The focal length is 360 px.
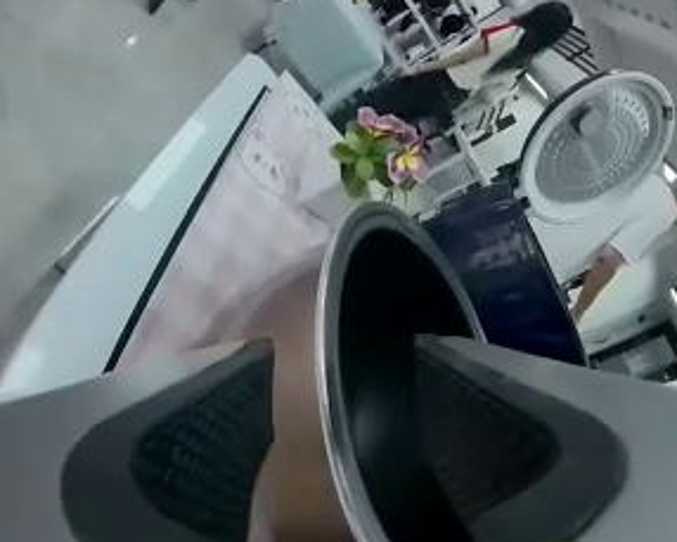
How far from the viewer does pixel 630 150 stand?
1.478 ft

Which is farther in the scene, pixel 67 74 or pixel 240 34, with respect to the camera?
pixel 240 34

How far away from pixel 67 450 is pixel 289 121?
18.55 inches

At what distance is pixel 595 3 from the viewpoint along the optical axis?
2603mm

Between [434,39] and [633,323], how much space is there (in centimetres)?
486.1

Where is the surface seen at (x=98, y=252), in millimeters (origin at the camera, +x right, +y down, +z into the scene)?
(-156, -5, 212)

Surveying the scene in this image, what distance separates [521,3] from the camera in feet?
8.972

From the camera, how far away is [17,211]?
74.5cm

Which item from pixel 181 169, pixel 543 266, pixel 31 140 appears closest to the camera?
pixel 181 169

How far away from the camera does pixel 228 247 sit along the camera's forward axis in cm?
31.0

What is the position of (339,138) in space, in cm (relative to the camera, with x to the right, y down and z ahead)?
(0.2, -21.7, 56.5)

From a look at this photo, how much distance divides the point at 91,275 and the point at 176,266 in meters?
0.065

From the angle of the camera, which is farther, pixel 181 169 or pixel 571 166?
pixel 571 166

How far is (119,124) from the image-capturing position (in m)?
1.070

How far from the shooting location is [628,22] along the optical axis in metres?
2.285

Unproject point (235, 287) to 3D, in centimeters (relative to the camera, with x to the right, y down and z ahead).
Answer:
(-8.6, 1.6, 30.4)

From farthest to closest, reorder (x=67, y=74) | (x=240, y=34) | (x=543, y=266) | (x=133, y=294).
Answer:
(x=240, y=34)
(x=67, y=74)
(x=543, y=266)
(x=133, y=294)

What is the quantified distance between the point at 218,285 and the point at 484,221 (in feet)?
0.930

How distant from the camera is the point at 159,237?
255mm

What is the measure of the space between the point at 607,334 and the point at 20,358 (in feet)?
20.271

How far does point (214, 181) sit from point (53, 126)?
978 millimetres

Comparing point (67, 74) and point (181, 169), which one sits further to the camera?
point (67, 74)

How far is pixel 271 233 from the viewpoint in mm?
364
